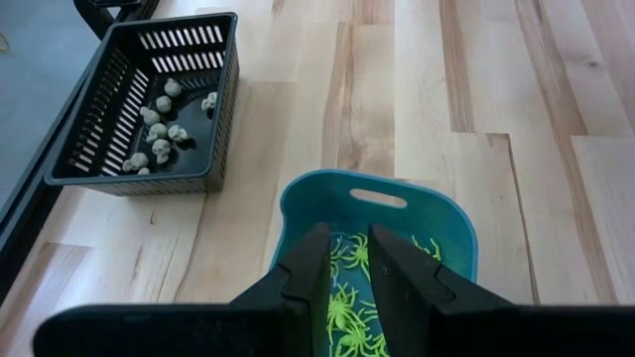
Question: Operator check: the black slotted bin at (180, 49) left or right of TCP?
Answer: left

Question: Which way is the lime-green spider at (358, 257) from the fingertips, left or right, and how far? In centimeters, please.
Answer: 1.4 centimetres right

Question: Is the lime green plastic spider at (438, 248) less than 4 centimetres from where the fingers end? Return a boolean.
Answer: false

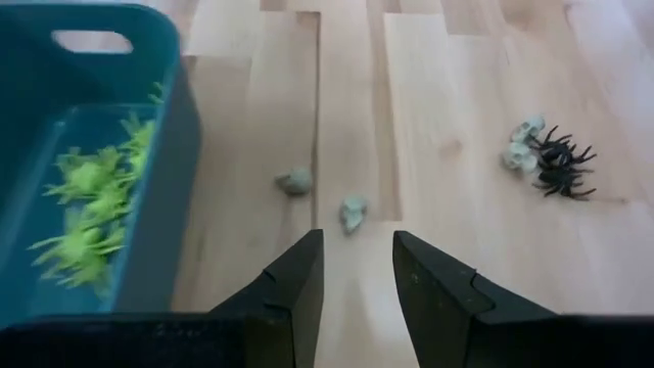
Question: Operator check: the teal bin at (72, 91) left or right of TCP?
Answer: left

Question: Which way is the green spider at (87, 170) from the fingertips, left or right, and how far? In centimeters, please.
Answer: 13.1 centimetres left

